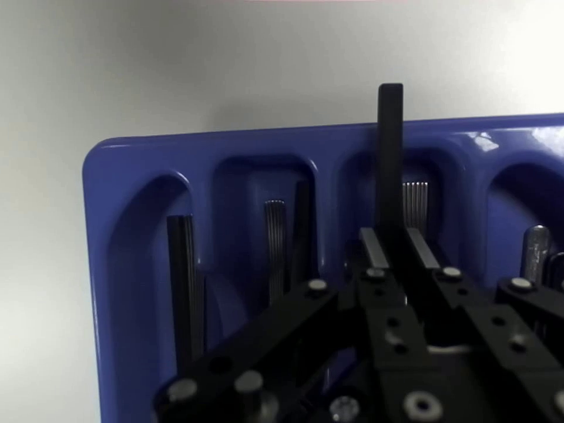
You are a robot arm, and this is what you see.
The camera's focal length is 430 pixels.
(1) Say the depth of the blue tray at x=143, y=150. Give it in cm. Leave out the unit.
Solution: 23.7
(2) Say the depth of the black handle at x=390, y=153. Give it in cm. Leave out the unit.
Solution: 16.9
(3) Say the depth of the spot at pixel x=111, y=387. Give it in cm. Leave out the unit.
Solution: 26.0
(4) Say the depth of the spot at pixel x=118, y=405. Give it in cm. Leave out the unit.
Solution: 26.3
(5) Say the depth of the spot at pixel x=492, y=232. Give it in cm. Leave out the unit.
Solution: 22.0
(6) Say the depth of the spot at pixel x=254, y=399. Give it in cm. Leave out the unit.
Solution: 8.7
